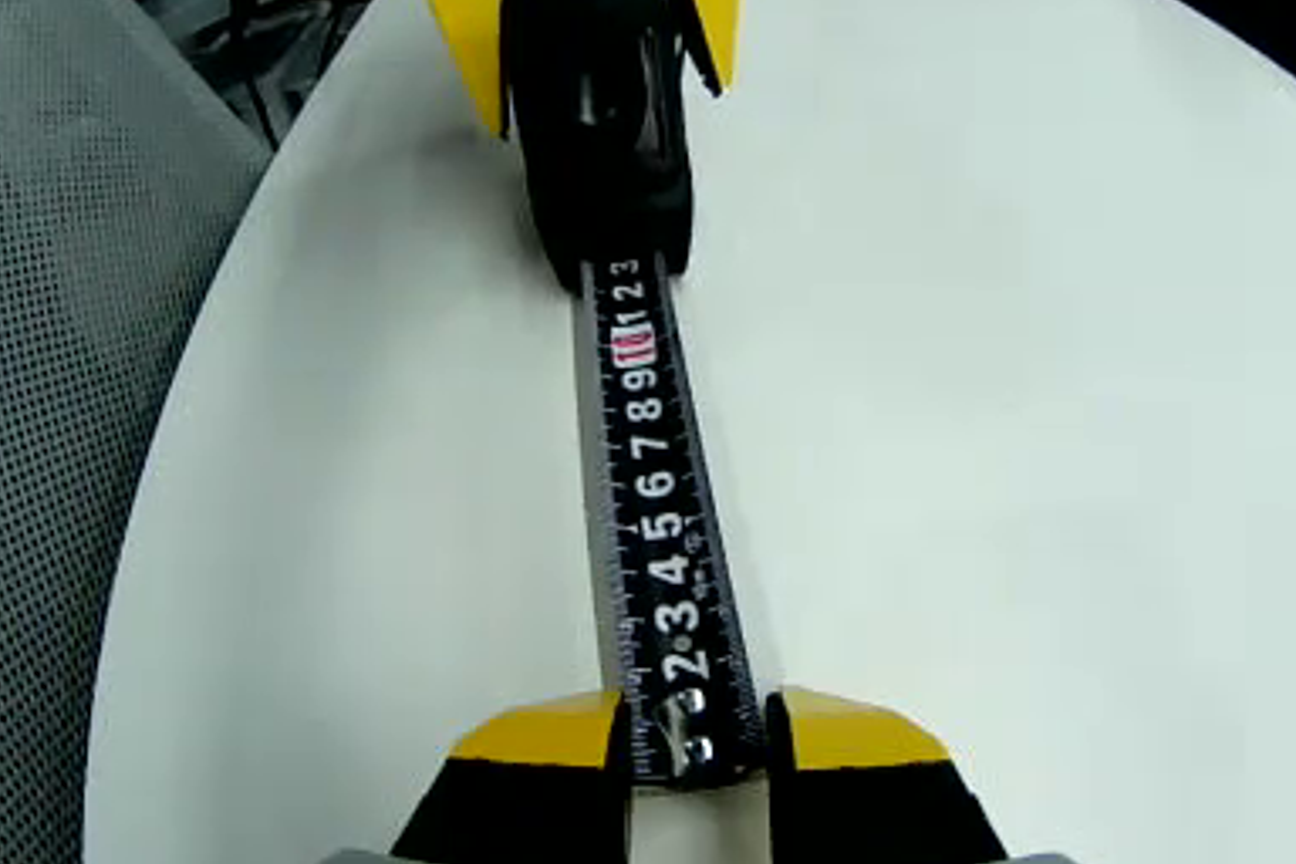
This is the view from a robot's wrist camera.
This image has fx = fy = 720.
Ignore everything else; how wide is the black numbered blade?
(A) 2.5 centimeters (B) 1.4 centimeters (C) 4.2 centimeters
(A)
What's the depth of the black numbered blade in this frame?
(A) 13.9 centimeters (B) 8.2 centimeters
(A)
